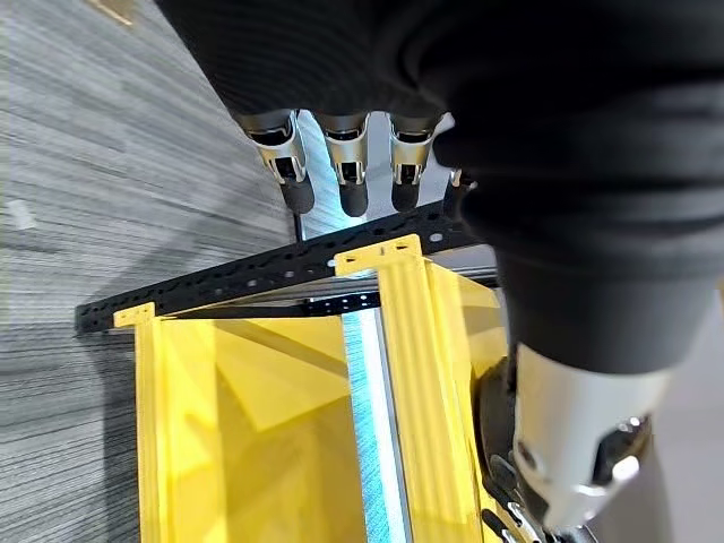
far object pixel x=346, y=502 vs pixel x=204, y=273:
pixel x=346, y=502
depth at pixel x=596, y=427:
0.068 m
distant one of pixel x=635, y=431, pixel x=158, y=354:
pixel x=158, y=354
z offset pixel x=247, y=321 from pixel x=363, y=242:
0.271 m
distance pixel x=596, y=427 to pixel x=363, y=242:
0.281 m
